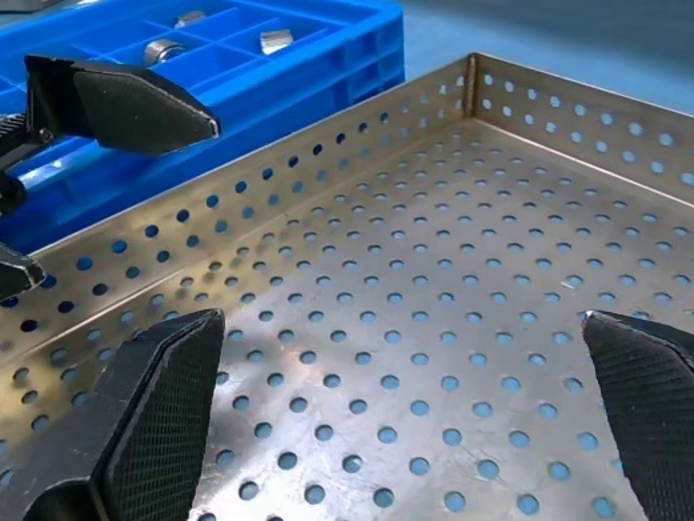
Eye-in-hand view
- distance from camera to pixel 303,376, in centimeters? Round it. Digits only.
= 19
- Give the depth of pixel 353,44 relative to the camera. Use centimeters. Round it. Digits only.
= 28
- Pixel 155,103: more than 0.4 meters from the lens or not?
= No
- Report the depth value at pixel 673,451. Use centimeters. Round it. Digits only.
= 8
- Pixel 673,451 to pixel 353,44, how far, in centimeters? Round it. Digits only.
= 25
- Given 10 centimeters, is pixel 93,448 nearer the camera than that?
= Yes
